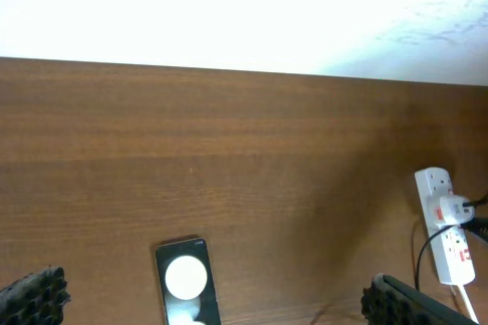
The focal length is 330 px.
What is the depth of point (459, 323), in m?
0.066
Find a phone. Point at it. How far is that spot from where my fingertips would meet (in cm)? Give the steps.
Where the fingertips would meet: pixel (219, 290), depth ≈ 9.5 cm
Phone: pixel (192, 313), depth ≈ 42.6 cm
Ahead = object depth − fingertip depth = 42.6 − 9.5 = 33.1 cm
Right of the fingertips ≈ -3.9 cm
Down from the fingertips ≈ 14.7 cm
Distance = √(ahead² + right² + down²) = √(33.1² + (-3.9)² + 14.7²) = 36.4 cm
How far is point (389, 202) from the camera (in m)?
0.579
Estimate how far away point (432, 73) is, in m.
0.653
